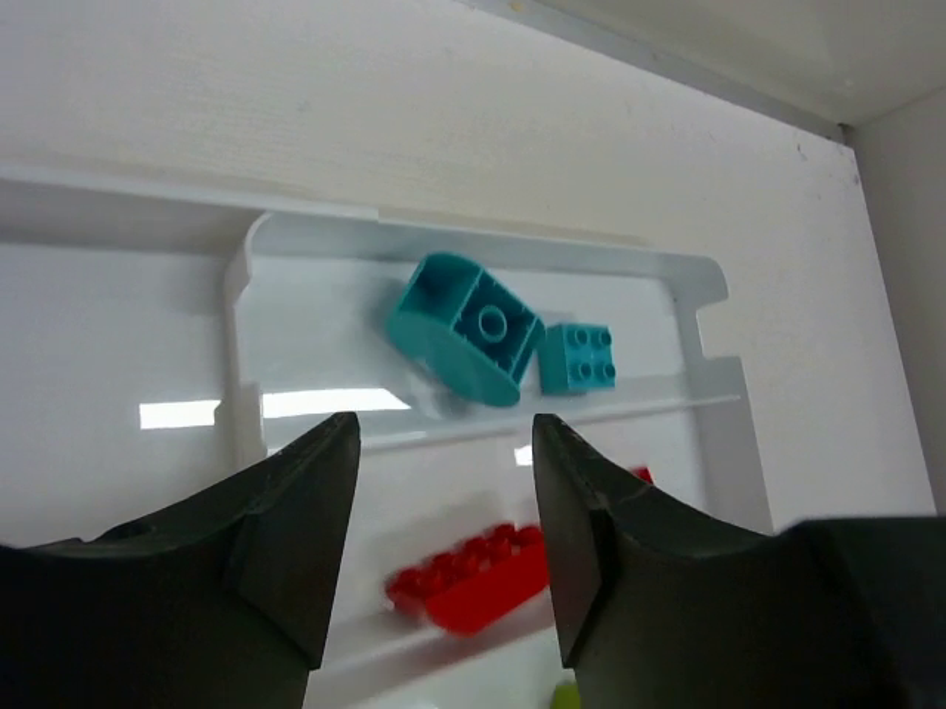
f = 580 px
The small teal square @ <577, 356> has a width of 3.7 centimetres.
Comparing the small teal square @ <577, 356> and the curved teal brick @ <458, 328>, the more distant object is the small teal square.
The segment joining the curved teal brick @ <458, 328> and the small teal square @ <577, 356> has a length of 7.5 centimetres.
